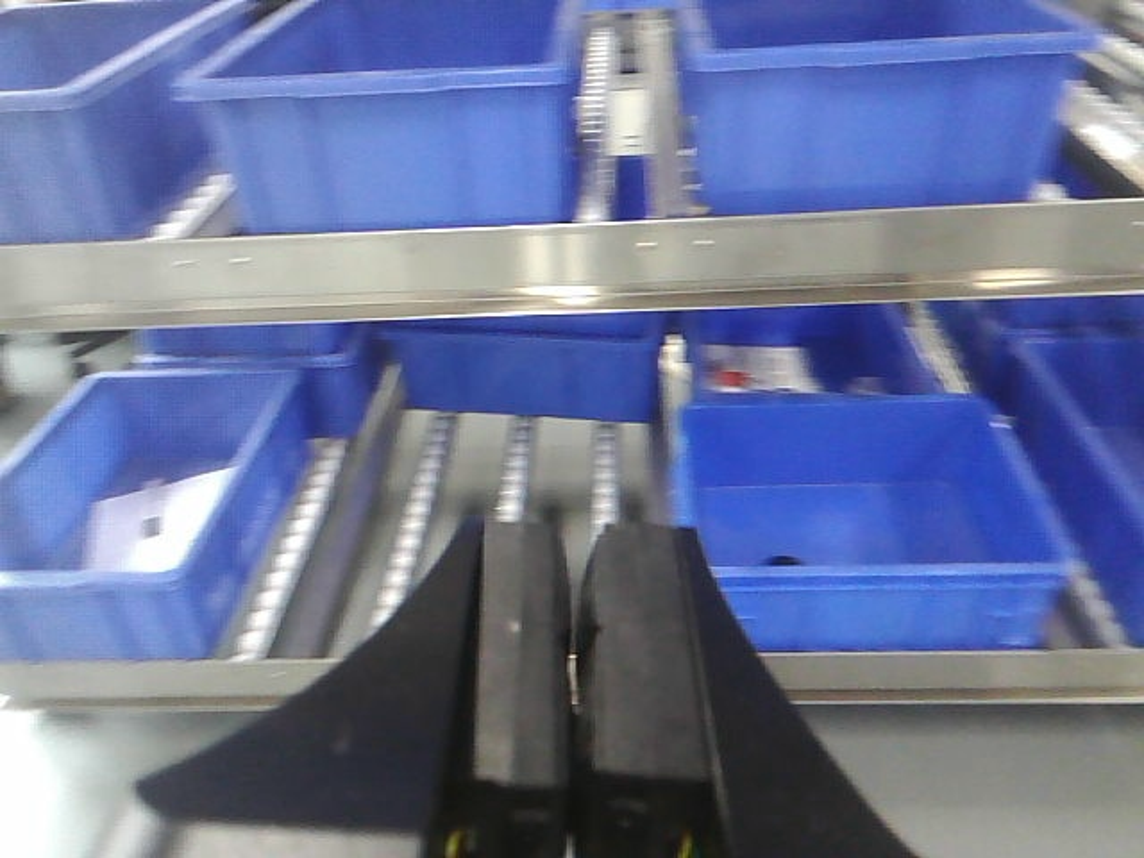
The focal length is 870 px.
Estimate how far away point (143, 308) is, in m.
0.897
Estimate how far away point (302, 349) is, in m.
1.437
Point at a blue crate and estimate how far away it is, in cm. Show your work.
Pixel: (883, 522)
Opposite edges: (870, 398), (873, 648)
Size in pixels = √((873 - 870)² + (648 - 398)²) = 250 px
Actual size ≈ 36.0 cm
Distance = focal length · actual size / size in pixels = 870 · 36.0 / 250 = 125.3 cm
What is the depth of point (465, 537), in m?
0.113
